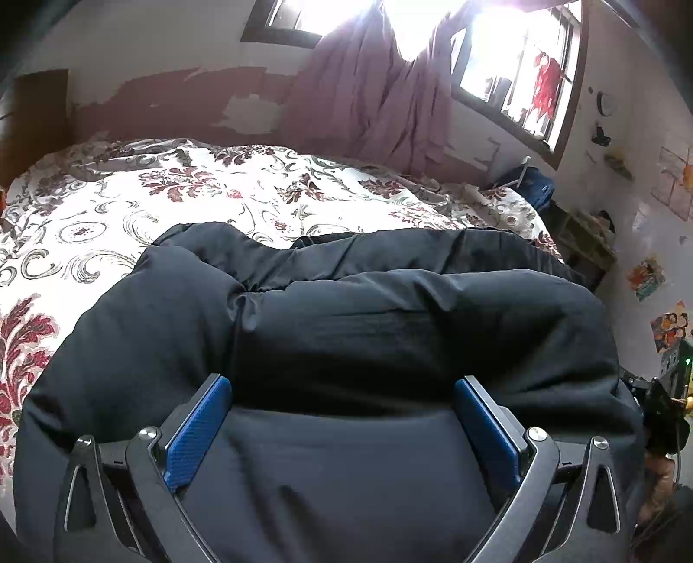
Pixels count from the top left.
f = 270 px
Operator: The floral bedspread at (130, 208) is how far from the camera? I need it in metres. No need to be exact. Number only.
Robot: 0.23
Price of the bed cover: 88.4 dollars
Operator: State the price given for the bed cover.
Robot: 88.4 dollars
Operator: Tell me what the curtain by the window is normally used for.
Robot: It is used to block light and give privacy.
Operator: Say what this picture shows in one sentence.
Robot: A gripper with blue pads on its jaws is positioned at a puffy black garment or piece of fabric lying on a bed with a floral cover.
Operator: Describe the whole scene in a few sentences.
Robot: A dark, padded piece of fabric that looks like a jacket fills the foreground, with two blue-padded gripper jaws in front of it. Behind it is a bed with a white cover patterned with dark red flowers and grey swirls. Bright windows with a mauve curtain are at the back, and some pictures are stuck on the wall at the right.
Operator: What is the depth value of the spot at pixel (449, 166)? I need it in metres. No need to be exact. Number only.
Robot: 1.07
